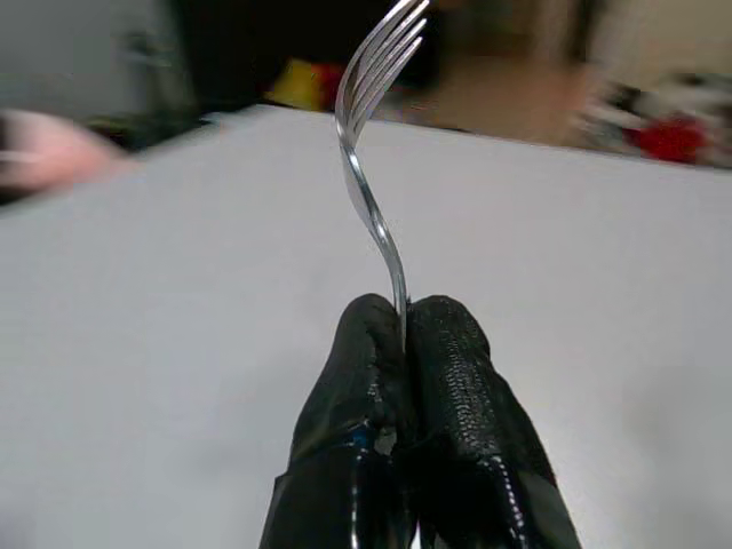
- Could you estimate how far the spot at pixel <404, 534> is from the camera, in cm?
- approximately 6.1 cm
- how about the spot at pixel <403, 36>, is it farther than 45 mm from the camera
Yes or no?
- yes
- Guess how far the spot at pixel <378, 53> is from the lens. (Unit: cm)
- approximately 10.0 cm
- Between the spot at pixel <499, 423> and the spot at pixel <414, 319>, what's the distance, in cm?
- approximately 2.8 cm
